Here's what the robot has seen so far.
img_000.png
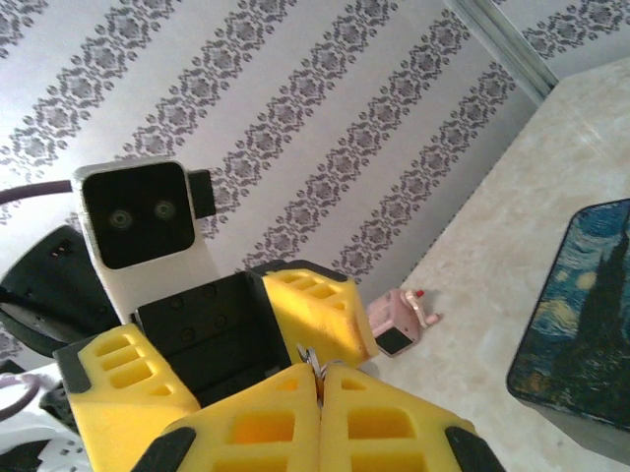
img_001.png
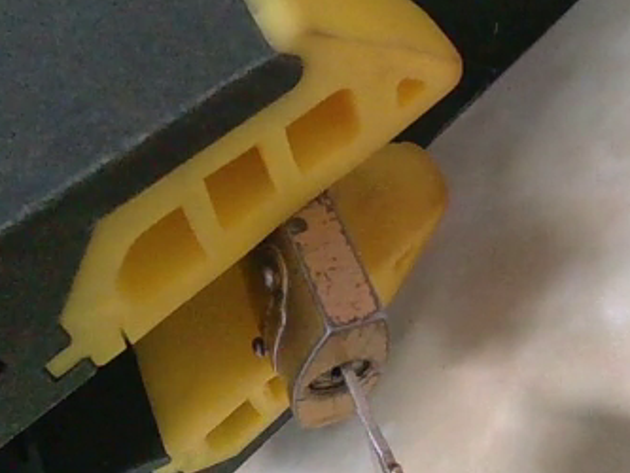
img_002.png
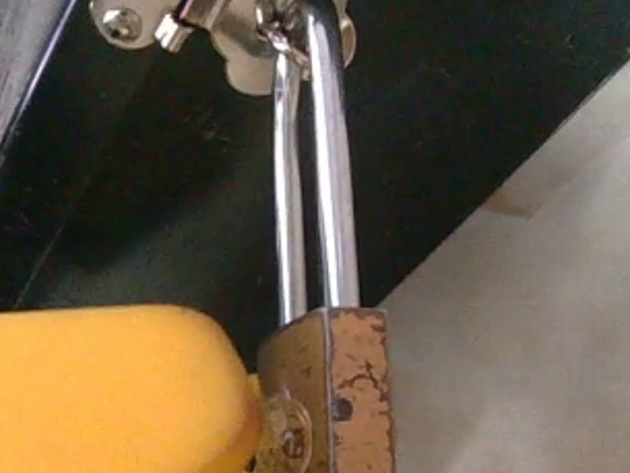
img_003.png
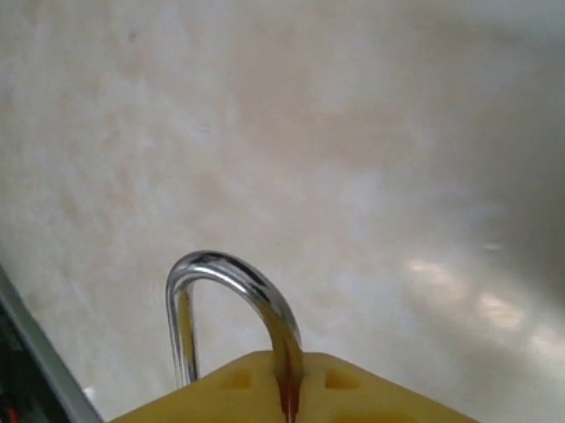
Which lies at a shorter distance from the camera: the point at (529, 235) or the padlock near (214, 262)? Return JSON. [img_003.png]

{"result": "padlock near (214, 262)"}

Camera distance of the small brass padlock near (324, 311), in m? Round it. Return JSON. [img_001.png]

{"result_m": 0.09}

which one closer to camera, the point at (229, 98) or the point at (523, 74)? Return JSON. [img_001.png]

{"result": "point at (229, 98)"}

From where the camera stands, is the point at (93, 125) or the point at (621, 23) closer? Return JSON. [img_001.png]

{"result": "point at (93, 125)"}

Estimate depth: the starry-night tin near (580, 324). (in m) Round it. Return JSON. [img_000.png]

{"result_m": 0.27}

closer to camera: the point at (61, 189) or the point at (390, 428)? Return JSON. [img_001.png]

{"result": "point at (61, 189)"}

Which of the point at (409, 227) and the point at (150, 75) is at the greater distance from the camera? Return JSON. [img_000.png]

{"result": "point at (409, 227)"}

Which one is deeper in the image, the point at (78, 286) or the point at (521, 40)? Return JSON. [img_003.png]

{"result": "point at (78, 286)"}

